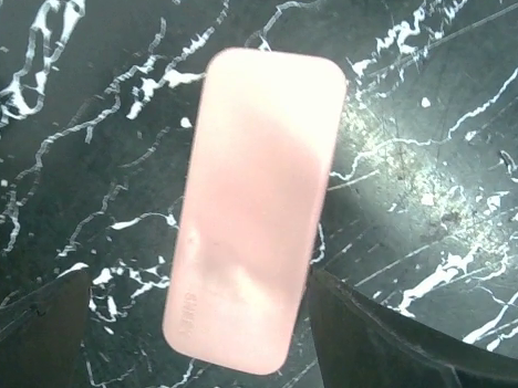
What distance lies between the pink case at pixel (270, 104) and the tips of the gripper? I need it in cm. Roughly is fine.
The distance from the fingertips to the pink case at pixel (270, 104) is 10 cm.
